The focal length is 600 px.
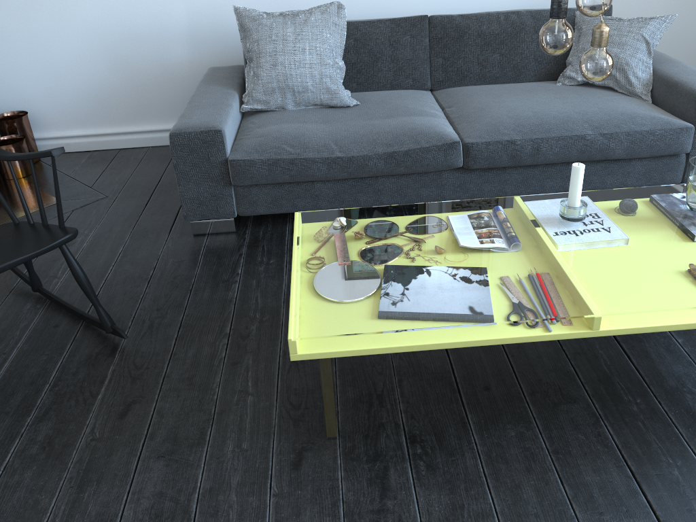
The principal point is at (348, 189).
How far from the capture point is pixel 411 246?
12.1m

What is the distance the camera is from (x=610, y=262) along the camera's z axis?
10.9 metres

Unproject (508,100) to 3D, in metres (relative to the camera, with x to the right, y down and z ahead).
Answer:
(0.74, -0.41, 2.76)

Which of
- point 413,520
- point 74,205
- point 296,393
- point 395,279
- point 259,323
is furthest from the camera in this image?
point 395,279

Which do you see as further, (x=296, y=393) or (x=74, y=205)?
(x=74, y=205)

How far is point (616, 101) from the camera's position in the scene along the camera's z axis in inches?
105

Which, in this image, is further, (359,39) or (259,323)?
(359,39)

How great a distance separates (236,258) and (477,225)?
10.2 meters

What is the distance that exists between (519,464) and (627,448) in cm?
28

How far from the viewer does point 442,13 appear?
335 centimetres

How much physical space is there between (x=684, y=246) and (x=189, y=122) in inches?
412

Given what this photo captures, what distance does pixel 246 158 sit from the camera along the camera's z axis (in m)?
2.40

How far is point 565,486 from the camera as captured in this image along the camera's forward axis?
1.41 m

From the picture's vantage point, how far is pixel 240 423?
163 centimetres

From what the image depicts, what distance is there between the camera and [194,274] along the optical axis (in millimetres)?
2303

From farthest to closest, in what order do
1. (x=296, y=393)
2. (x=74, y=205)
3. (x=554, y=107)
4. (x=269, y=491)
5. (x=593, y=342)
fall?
(x=74, y=205) > (x=554, y=107) > (x=593, y=342) > (x=296, y=393) > (x=269, y=491)

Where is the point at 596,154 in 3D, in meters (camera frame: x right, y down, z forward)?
(1.02, -0.14, 2.45)

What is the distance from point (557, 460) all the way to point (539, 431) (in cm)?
10

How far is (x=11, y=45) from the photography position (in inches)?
130

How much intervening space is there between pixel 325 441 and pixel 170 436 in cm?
42

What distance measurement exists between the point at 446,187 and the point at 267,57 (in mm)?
1007

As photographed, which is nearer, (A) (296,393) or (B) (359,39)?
(A) (296,393)

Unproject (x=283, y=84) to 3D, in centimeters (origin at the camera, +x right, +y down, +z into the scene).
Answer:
(-30, -48, 274)
